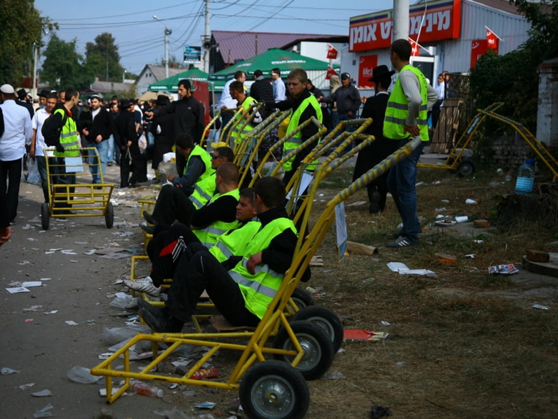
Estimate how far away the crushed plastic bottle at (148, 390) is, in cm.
462.1
